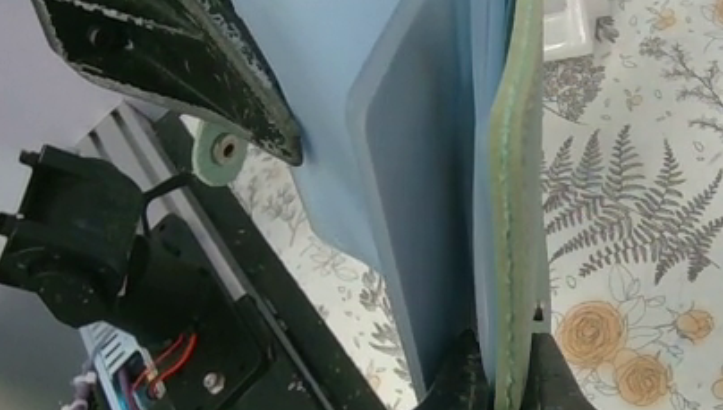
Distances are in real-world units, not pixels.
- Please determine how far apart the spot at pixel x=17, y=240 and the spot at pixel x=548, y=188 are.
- Approx. 0.305 metres.
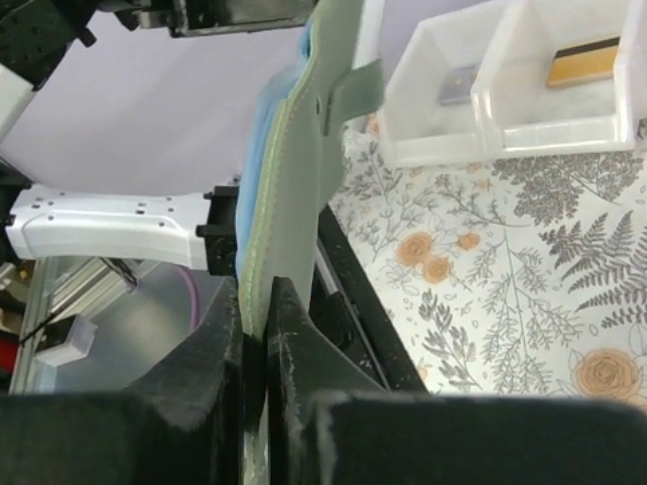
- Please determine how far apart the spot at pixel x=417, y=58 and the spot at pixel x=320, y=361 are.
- Approx. 0.616 metres.
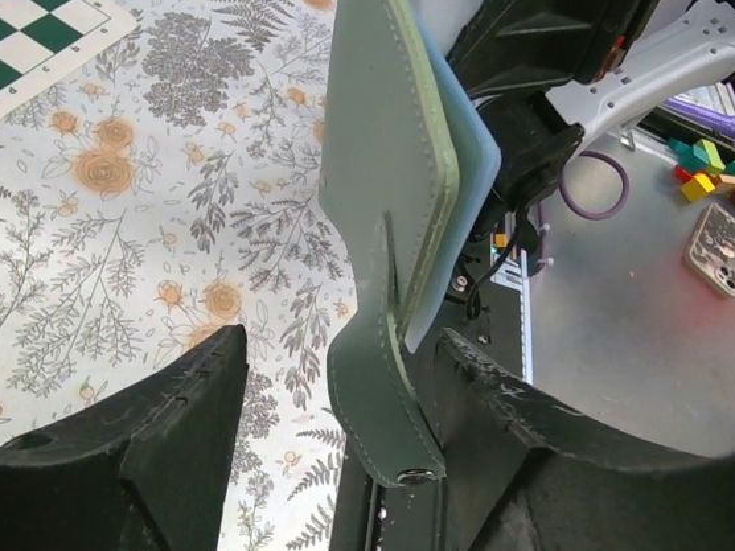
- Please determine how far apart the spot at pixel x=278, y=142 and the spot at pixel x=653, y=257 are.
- Approx. 0.452 metres.
